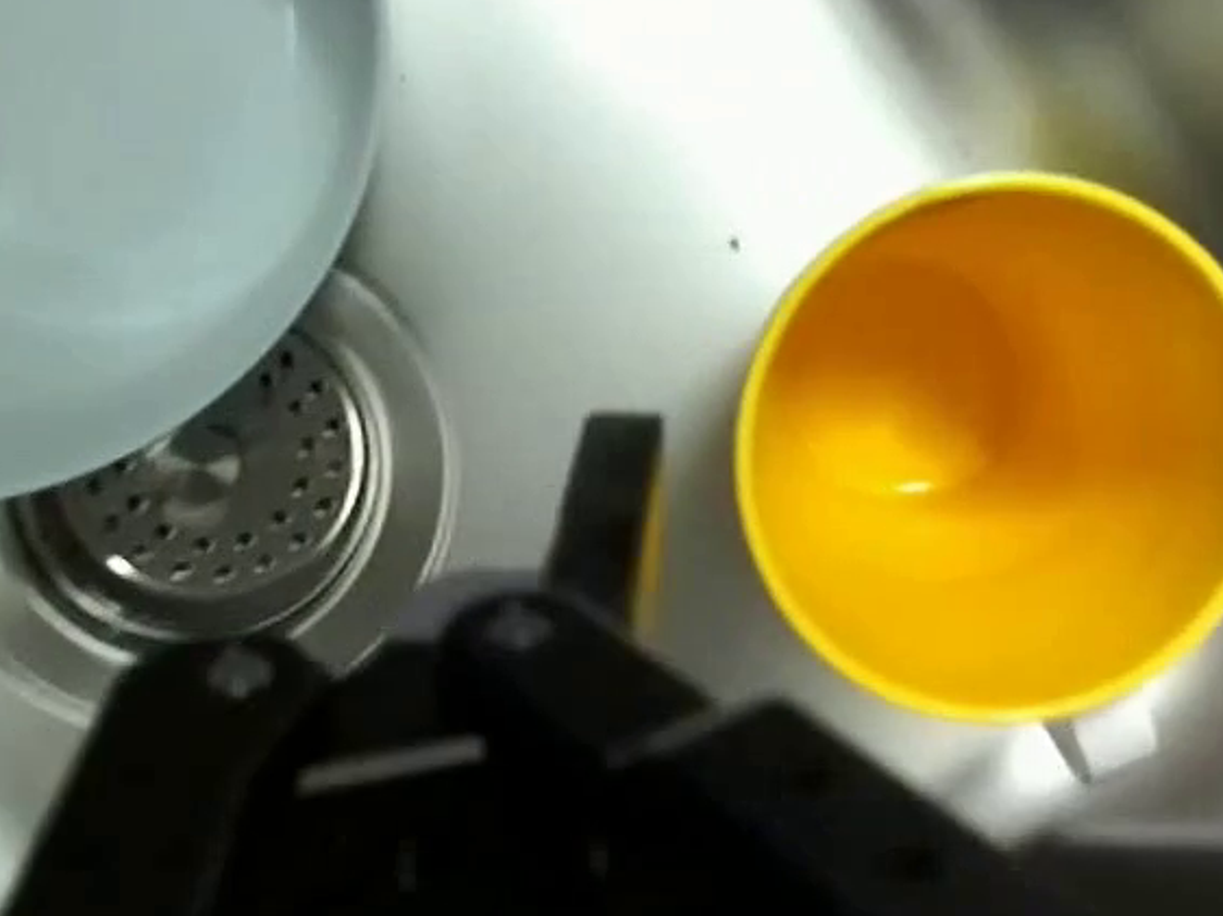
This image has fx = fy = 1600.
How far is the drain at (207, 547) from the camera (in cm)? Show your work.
Actual size ~ 11.3 cm
Opposite edges: (7, 666), (438, 411)
Apparent size = sqrt((438 - 7)**2 + (666 - 411)**2) = 501 px
Depth = focal length * actual size / apparent size = 1600 * 11.3 / 501 = 36.1 cm
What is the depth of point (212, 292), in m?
0.355
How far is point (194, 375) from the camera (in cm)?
33.3
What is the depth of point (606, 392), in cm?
37.2
